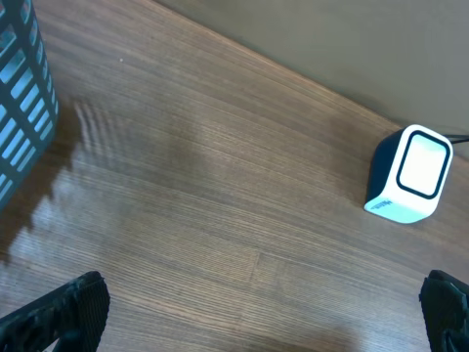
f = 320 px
Looking through the wrist camera, the vertical separation between the gripper's forward line and the blue slatted basket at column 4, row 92 is 0.03 m up.
Right now, the white barcode scanner is 0.39 m from the gripper tips.
The axial distance from the jaws to the blue slatted basket is 0.15 m.
